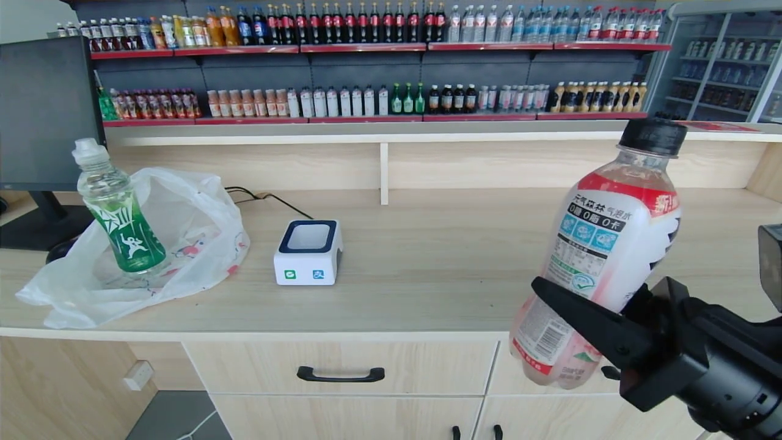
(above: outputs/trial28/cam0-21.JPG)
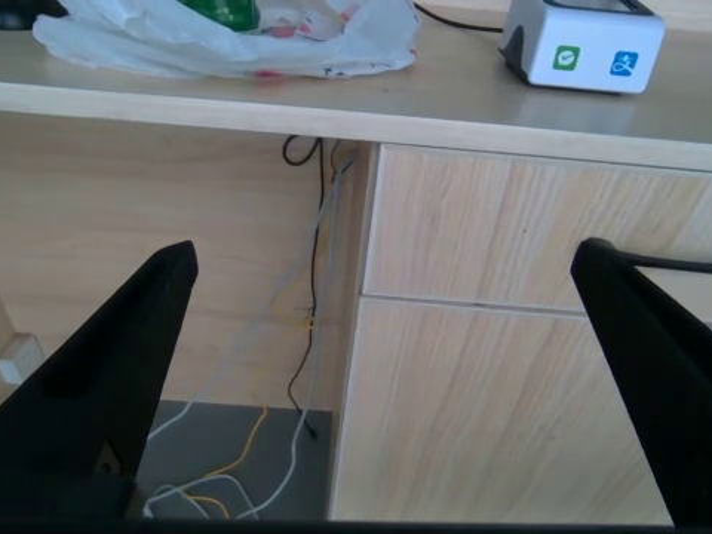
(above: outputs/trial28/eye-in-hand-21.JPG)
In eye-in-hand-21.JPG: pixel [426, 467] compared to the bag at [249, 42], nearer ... The bag at [249, 42].
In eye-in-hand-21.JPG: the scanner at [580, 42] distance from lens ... 36.5 cm.
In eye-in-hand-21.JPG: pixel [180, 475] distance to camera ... 100.9 cm.
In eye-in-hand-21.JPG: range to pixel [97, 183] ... 82.4 cm.
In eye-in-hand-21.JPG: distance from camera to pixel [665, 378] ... 9.1 cm.
